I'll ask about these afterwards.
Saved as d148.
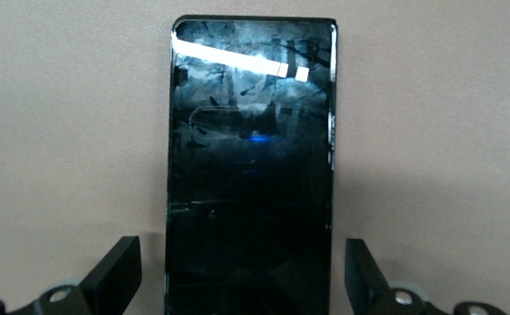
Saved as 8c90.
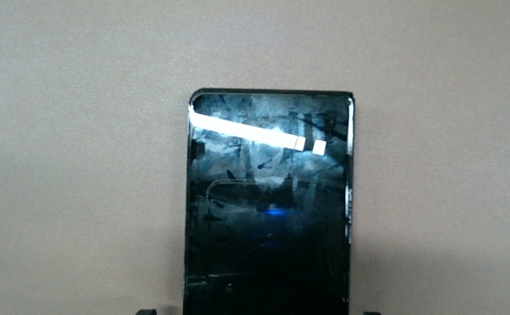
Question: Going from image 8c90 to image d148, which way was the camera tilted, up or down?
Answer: down

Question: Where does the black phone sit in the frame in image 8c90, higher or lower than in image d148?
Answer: lower

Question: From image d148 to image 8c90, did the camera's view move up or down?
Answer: up

